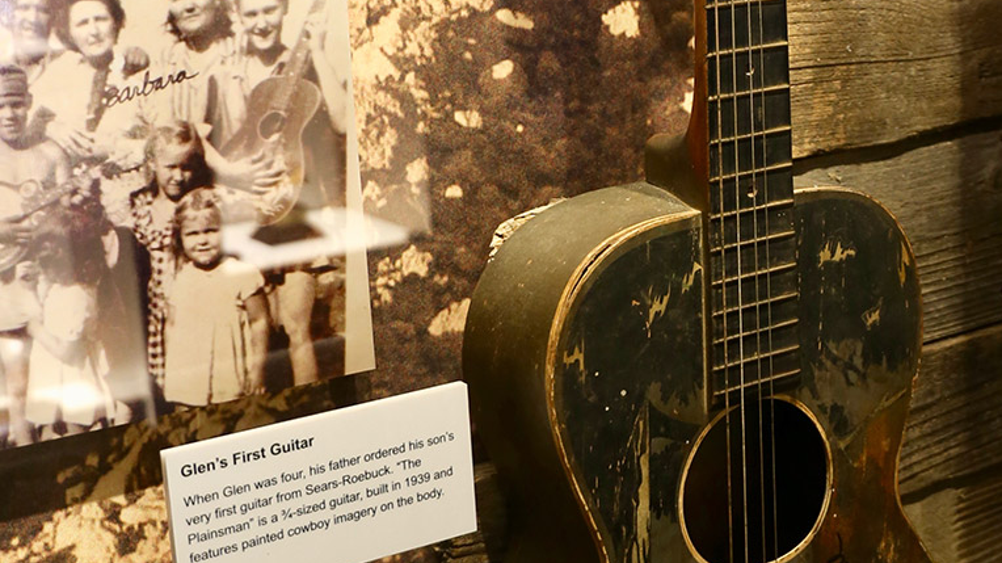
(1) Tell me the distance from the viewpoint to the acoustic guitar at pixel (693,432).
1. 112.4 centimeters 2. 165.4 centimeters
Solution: 1
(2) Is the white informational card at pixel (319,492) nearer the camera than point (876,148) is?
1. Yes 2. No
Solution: 1
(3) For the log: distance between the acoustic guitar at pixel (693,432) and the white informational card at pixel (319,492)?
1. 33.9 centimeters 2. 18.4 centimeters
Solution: 2
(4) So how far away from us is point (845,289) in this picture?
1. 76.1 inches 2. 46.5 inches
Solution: 2
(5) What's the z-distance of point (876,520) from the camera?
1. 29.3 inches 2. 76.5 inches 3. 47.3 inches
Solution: 3
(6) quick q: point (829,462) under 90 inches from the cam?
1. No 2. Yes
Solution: 2
